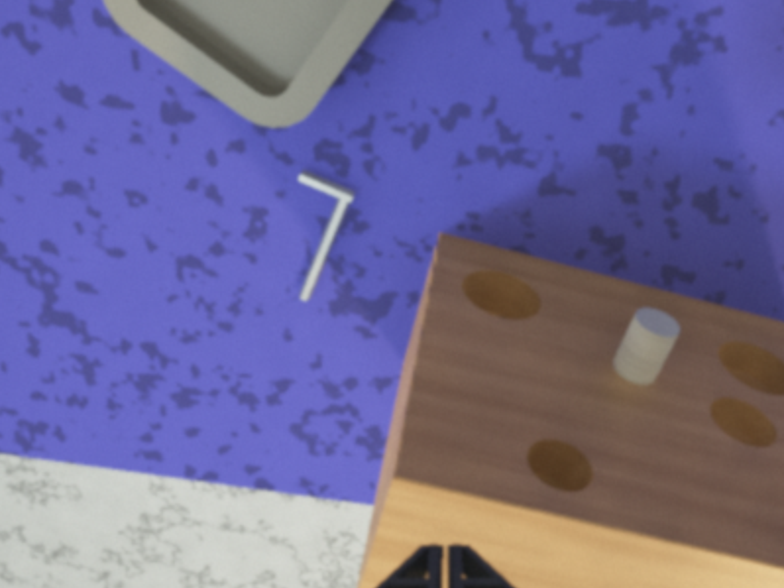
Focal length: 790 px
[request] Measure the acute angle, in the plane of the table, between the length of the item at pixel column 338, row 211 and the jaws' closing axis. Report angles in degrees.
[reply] roughly 66 deg
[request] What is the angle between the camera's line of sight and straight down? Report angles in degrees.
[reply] roughly 34 deg
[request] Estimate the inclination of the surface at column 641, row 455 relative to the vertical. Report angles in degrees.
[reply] roughly 0 deg
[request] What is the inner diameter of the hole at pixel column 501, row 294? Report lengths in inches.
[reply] roughly 1 inch
